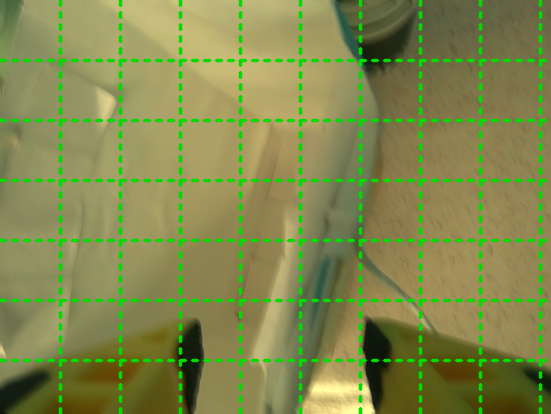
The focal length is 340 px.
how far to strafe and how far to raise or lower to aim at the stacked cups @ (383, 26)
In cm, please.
Right 7.4 cm / up 8.4 cm.

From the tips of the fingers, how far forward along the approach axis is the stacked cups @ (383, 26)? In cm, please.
20.5 cm.

